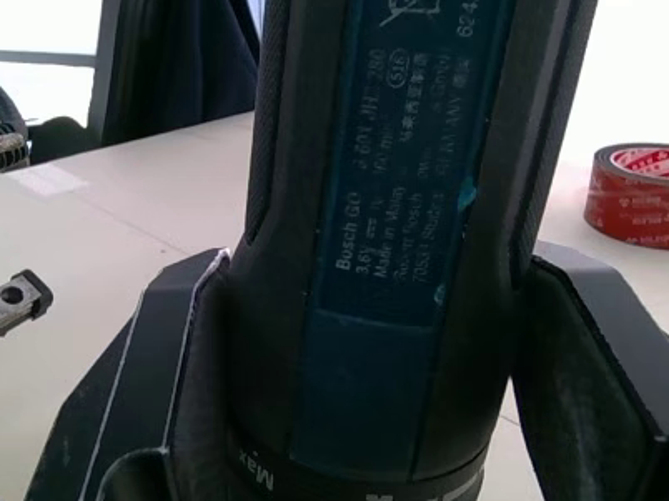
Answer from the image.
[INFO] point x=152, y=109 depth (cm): 84.1
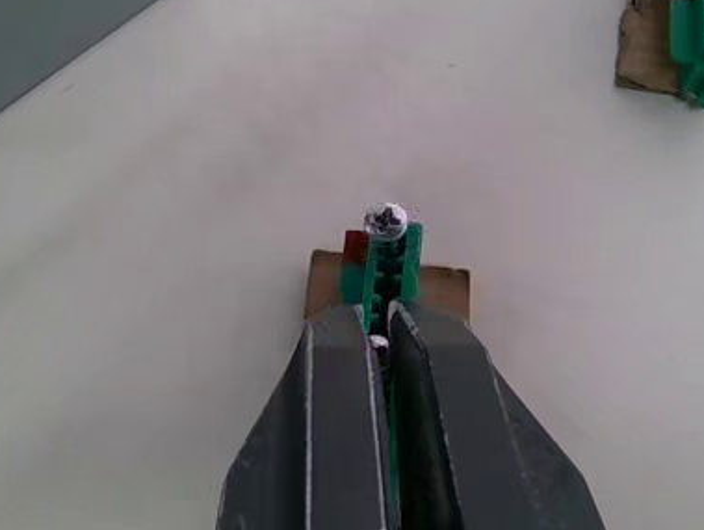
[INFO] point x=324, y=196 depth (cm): 14.6
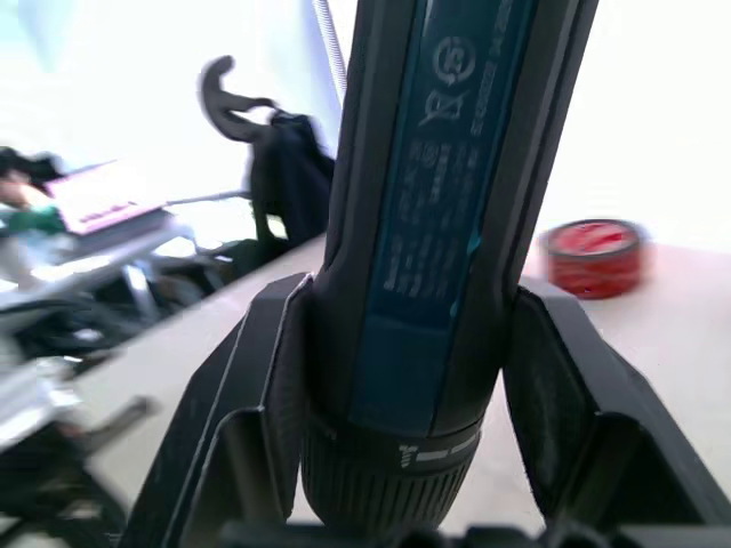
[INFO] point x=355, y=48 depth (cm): 6.8
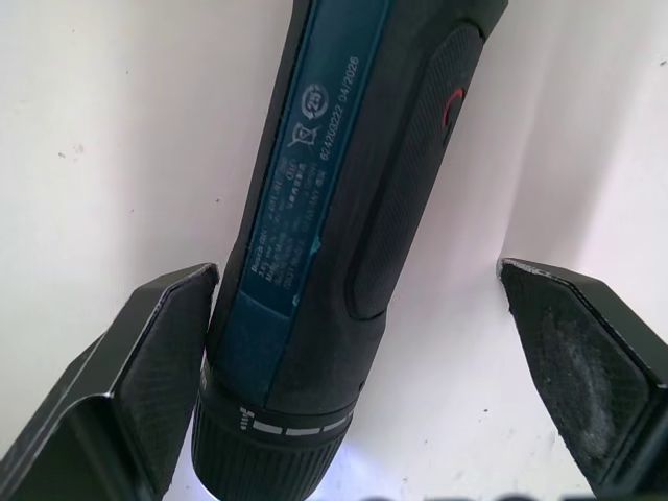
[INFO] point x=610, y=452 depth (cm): 6.4
